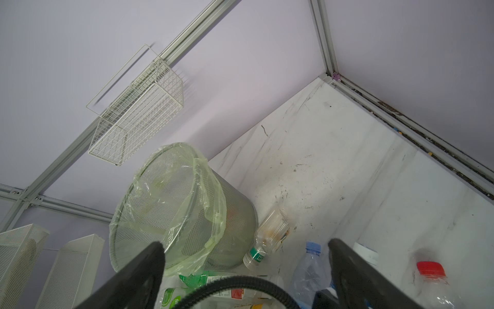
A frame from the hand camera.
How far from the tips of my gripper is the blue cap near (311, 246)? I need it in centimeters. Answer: about 35.9cm
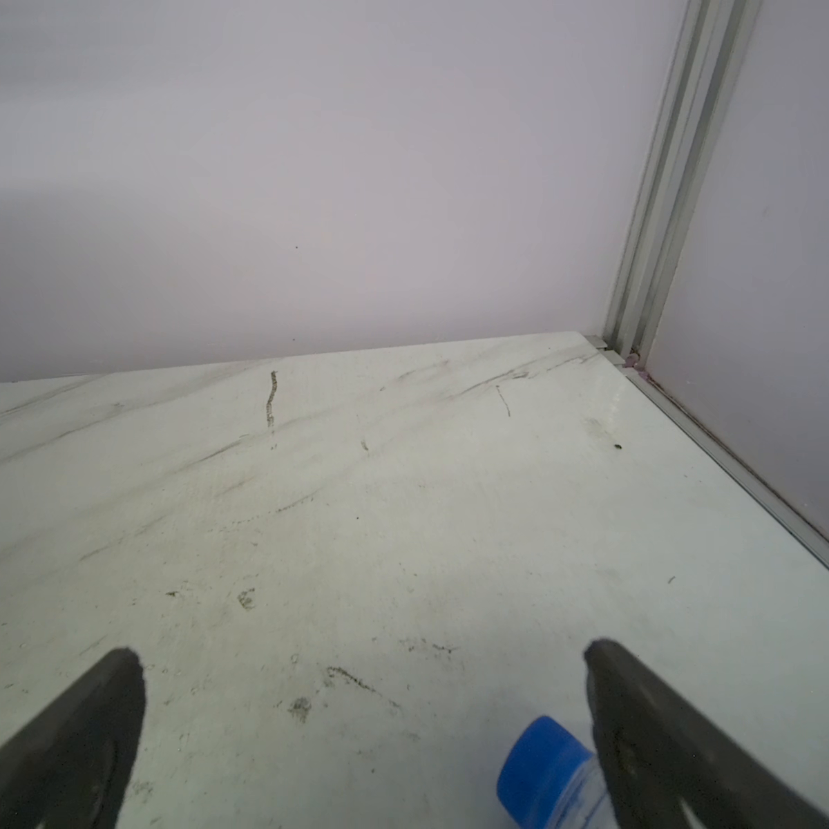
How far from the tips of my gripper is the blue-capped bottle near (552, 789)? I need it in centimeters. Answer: about 9.4cm
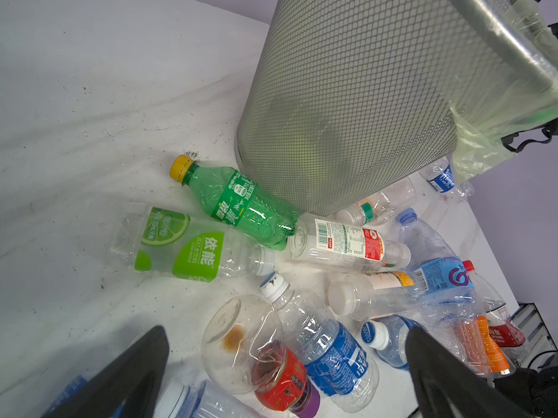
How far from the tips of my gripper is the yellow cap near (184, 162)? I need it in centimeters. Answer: about 23.2cm
